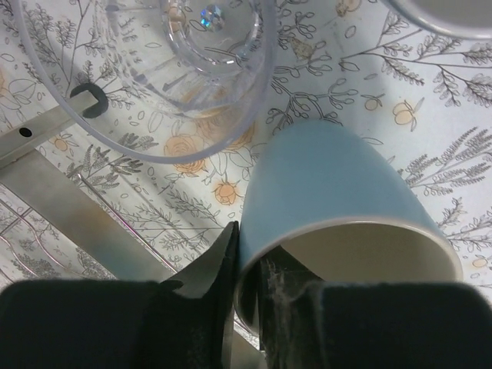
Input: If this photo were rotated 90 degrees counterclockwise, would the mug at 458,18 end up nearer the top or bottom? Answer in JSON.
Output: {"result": "top"}
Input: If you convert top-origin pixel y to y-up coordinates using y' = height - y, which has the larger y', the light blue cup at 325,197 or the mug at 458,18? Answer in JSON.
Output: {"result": "the mug"}
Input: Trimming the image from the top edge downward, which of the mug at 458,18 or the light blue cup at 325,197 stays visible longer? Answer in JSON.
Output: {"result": "the light blue cup"}
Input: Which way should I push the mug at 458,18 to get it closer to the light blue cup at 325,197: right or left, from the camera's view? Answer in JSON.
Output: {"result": "left"}
